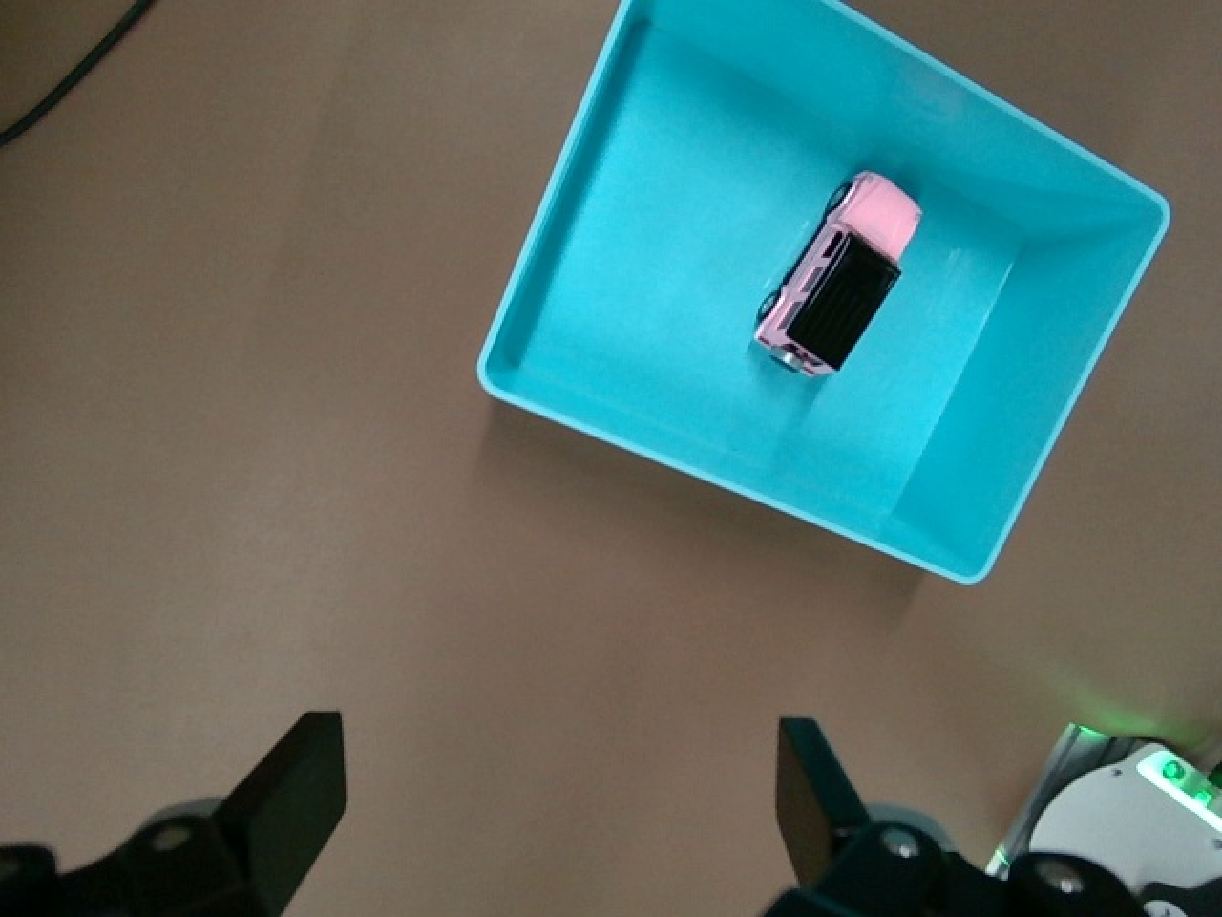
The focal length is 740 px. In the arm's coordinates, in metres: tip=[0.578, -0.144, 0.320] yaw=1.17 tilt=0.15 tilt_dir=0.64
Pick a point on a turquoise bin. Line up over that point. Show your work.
Turquoise bin: pixel (728, 113)
Spot straight below the gripper: (530, 461)
Gap right in the picture ≈ 0.128 m
Gap up in the picture ≈ 0.214 m
Picture right, in the arm's axes = (cos(yaw), sin(yaw)) = (cos(1.17), sin(1.17)) = (0.390, 0.921)
Picture up, in the arm's axes = (-sin(yaw), cos(yaw)) = (-0.921, 0.390)
Move = gap right × picture right + gap up × picture up = 0.128 × (0.390, 0.921) + 0.214 × (-0.921, 0.390) = (-0.147, 0.201) m
Goal = tip + move = (0.578, -0.144) + (-0.147, 0.201) = (0.431, 0.057) m
Distance to move = √((-0.147)² + 0.201²) = 0.249 m
Lined up to begin with (within 0.02 m)? 0.249 ≥ 0.02, so no
